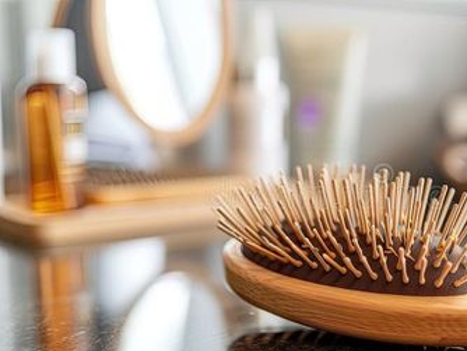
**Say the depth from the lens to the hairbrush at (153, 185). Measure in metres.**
1.072 m

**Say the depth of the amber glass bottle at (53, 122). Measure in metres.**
1.000 m

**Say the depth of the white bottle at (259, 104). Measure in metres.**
1.164 m

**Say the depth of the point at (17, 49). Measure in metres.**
1.077 m

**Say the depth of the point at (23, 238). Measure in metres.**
0.985 m

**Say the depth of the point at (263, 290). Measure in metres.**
0.778 m

